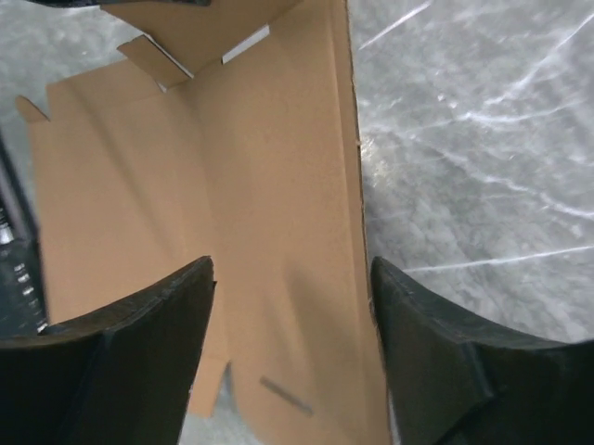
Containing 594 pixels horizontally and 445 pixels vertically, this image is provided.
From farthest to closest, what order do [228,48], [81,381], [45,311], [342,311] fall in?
[45,311] > [228,48] > [342,311] > [81,381]

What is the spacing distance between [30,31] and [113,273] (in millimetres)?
266

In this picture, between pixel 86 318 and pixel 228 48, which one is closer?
pixel 86 318

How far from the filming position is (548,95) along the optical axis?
10.07 inches

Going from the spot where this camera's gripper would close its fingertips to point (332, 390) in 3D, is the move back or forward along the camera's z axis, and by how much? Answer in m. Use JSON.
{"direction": "forward", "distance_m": 0.025}

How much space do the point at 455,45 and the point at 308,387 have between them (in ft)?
0.85

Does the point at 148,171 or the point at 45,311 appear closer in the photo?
the point at 148,171

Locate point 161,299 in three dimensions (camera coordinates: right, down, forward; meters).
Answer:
(-0.038, 0.021, 0.097)

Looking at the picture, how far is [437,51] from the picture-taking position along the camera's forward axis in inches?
10.79

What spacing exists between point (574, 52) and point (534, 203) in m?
0.11

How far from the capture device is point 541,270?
0.25 m

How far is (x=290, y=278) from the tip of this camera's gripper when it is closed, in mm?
40

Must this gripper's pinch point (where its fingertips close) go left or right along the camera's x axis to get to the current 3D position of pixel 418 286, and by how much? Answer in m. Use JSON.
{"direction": "right", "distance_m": 0.040}

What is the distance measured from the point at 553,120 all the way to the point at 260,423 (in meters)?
0.29

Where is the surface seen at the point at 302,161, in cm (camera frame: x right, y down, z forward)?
(-0.1, -2.7, 16.6)

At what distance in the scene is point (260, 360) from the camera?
0.743 feet

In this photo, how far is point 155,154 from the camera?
0.27 meters

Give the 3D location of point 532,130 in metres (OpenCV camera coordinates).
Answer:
(0.162, -0.064, 0.257)

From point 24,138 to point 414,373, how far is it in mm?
416

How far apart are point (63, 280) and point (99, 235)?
0.06m

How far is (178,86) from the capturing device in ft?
0.81

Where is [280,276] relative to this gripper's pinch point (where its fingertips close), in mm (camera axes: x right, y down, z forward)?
(-7, 11, 45)

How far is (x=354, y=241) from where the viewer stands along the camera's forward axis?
0.15m

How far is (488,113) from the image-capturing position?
26.4cm

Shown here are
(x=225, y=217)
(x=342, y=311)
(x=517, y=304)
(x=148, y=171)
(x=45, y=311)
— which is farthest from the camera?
(x=45, y=311)

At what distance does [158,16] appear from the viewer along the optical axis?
0.19 metres

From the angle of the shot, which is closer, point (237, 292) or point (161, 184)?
point (237, 292)
